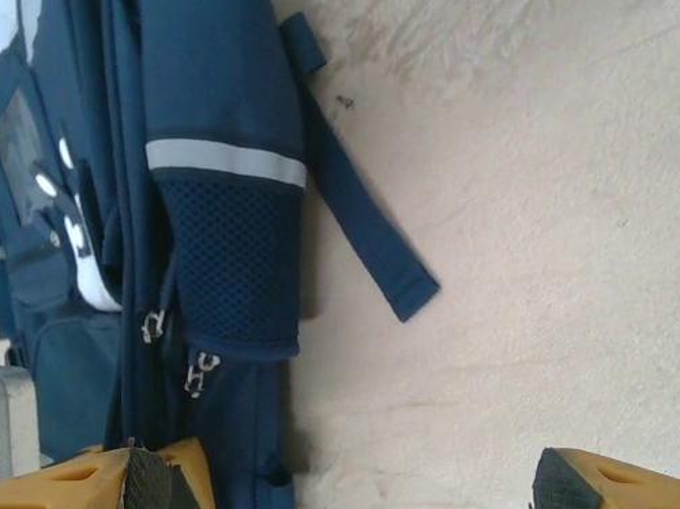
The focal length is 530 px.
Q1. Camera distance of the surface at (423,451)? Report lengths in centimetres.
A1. 22.7 centimetres.

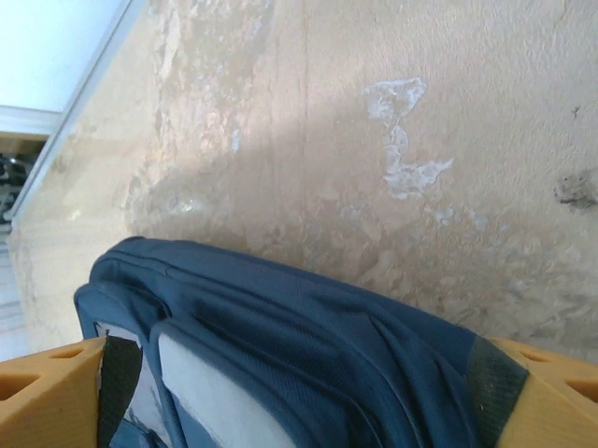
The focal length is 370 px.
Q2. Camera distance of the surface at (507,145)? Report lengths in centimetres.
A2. 14.2 centimetres.

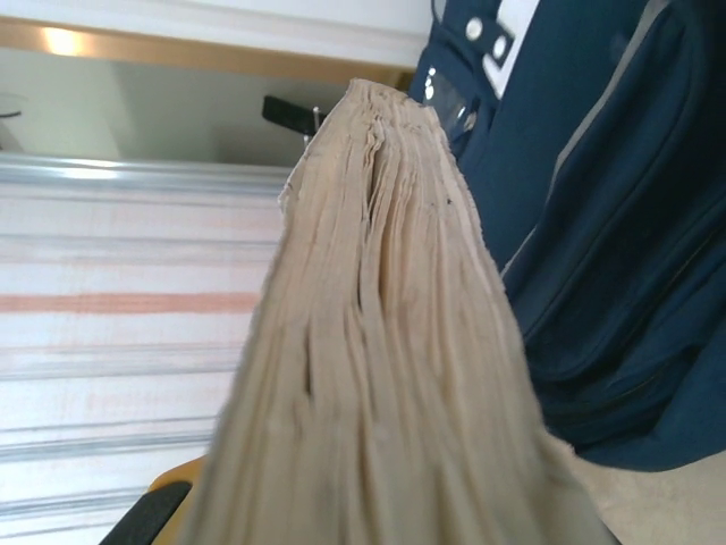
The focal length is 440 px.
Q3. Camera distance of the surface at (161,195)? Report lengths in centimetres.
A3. 78.1 centimetres.

